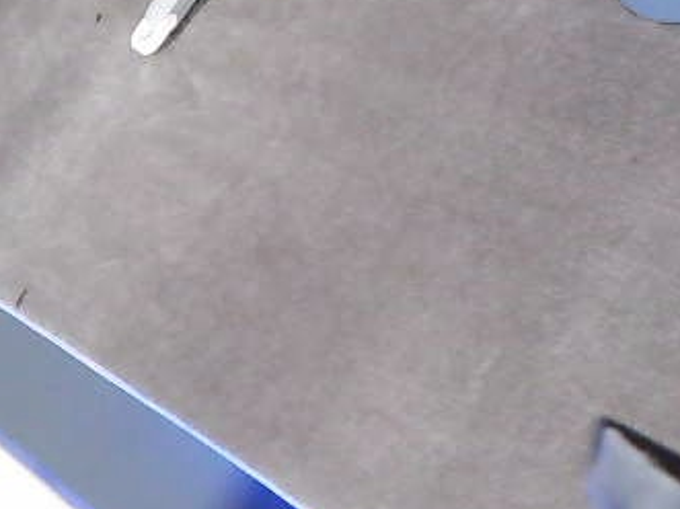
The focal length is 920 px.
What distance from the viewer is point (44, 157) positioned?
460mm

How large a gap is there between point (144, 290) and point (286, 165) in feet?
0.276

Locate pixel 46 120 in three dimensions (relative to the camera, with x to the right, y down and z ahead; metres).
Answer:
(-0.151, -0.070, 0.470)

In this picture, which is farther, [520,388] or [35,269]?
[35,269]

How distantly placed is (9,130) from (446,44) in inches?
9.20

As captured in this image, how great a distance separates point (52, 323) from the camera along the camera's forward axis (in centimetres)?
41.9

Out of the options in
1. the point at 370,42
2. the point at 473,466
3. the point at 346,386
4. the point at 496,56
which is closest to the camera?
the point at 473,466

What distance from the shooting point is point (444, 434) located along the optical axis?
0.335m

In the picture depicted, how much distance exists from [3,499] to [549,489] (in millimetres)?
230

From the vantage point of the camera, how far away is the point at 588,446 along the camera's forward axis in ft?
1.038

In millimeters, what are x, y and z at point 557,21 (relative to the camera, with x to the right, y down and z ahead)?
(87, -94, 381)

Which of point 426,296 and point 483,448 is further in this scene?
point 426,296

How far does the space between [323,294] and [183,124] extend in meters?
0.120

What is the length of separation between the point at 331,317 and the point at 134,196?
123mm

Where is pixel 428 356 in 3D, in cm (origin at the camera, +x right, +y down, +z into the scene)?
(3.3, 3.8, 34.8)

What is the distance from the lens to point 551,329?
13.18 inches

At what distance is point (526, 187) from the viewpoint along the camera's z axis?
0.358 meters

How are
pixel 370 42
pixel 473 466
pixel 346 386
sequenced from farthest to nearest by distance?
pixel 370 42, pixel 346 386, pixel 473 466

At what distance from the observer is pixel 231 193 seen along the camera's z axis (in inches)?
16.10

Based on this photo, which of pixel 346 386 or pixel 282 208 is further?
pixel 282 208

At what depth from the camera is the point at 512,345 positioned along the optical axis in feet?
1.108

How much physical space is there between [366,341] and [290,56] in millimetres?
145

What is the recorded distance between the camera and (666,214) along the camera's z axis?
13.21 inches
